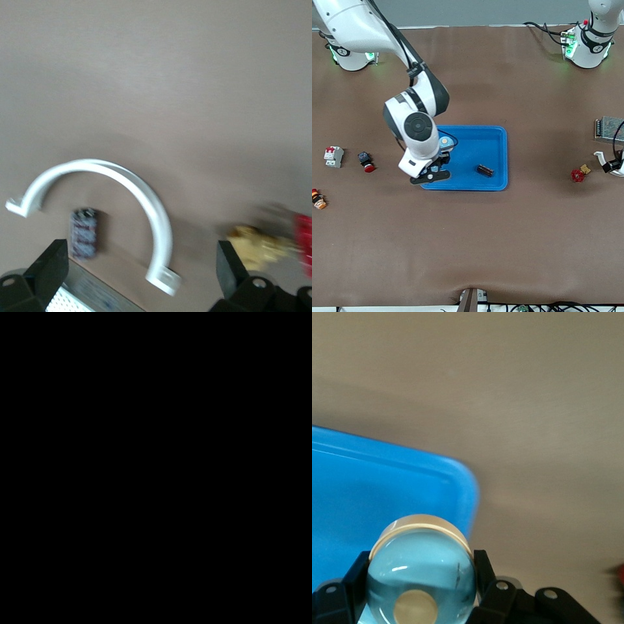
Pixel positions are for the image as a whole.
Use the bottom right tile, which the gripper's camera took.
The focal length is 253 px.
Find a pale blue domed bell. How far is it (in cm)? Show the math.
Position in the image: (422, 562)
Endpoints: (368, 568), (474, 568)
Size in pixels = 474 - 368 = 106 px
Real size: about 5.4 cm
Depth = focal length * real size / size in pixels = 253 * 5.4 / 106 = 12.9 cm
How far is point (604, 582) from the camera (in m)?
0.284
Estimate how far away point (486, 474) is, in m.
0.252
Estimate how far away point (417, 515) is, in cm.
15.0
